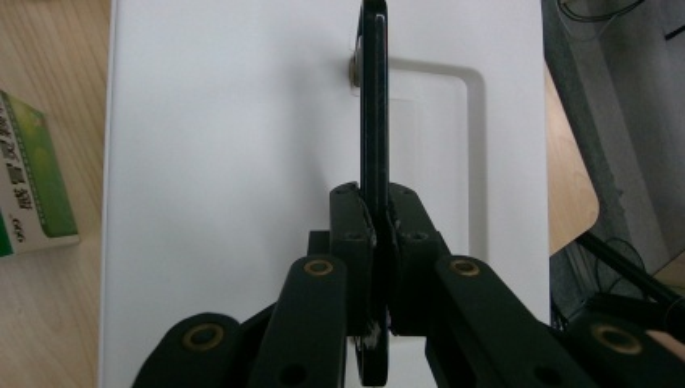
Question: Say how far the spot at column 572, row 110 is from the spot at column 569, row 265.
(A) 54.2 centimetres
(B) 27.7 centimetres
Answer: A

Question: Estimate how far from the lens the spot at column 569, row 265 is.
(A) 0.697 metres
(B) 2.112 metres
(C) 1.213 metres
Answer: C

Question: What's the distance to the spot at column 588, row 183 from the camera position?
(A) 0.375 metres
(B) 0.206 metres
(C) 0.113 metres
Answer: A

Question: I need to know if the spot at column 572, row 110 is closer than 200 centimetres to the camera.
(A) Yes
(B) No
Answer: A

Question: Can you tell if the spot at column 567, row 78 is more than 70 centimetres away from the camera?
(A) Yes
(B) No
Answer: A

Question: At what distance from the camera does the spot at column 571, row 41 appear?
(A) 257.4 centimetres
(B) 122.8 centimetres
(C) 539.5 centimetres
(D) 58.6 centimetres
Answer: B

